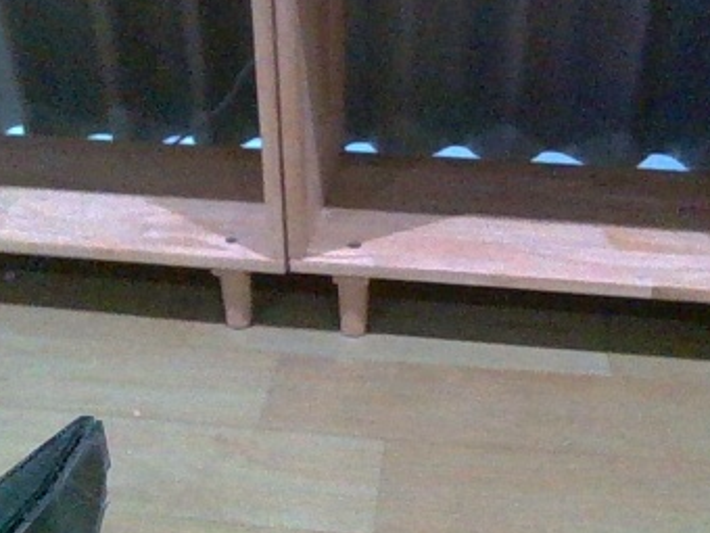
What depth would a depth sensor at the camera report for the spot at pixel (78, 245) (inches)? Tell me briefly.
The depth is 38.8 in.
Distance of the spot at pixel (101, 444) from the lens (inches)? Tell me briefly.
4.0 in or so.
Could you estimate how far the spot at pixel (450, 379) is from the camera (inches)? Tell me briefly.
It's roughly 37.6 in from the lens.
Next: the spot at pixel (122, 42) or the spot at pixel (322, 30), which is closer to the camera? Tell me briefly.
The spot at pixel (322, 30) sits closer.
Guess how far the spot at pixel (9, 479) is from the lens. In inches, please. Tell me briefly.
About 3.3 in.
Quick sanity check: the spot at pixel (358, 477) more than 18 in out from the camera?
yes
